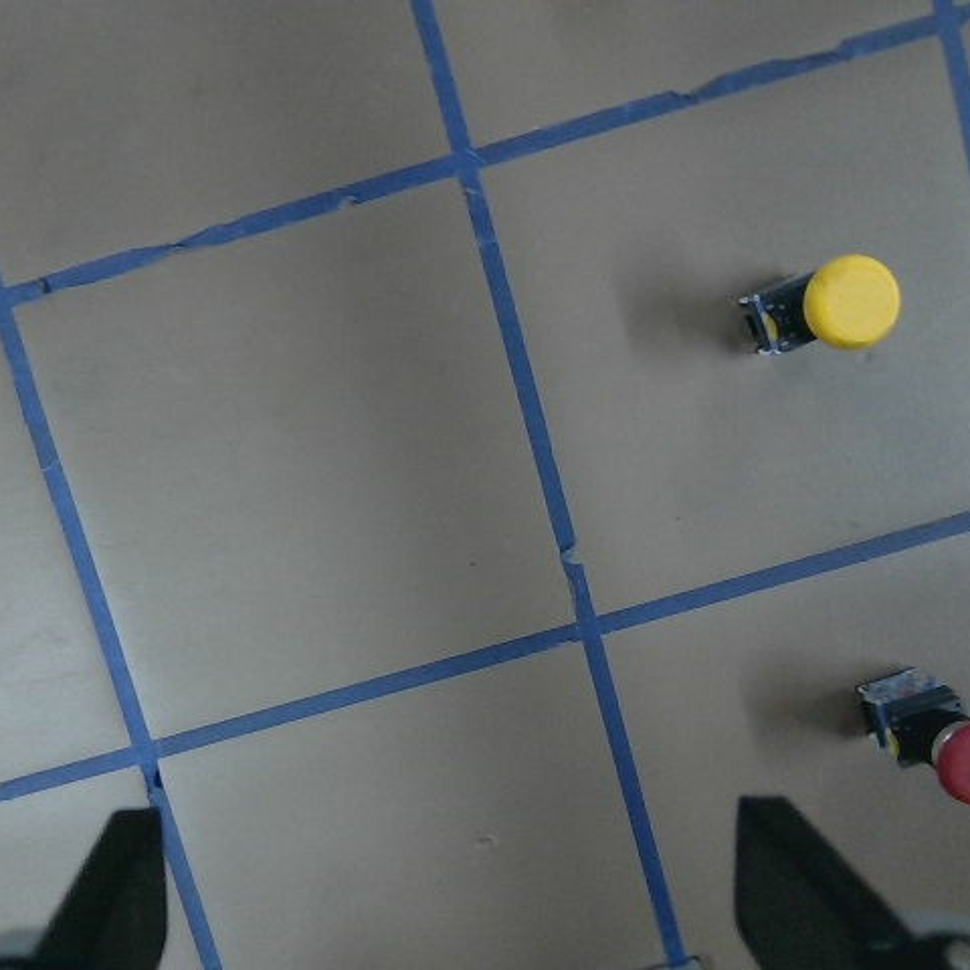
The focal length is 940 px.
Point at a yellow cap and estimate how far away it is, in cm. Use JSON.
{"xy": [851, 294], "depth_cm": 38.3}
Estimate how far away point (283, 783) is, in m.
0.492
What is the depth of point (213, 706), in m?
0.486
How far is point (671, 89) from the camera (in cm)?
44.8
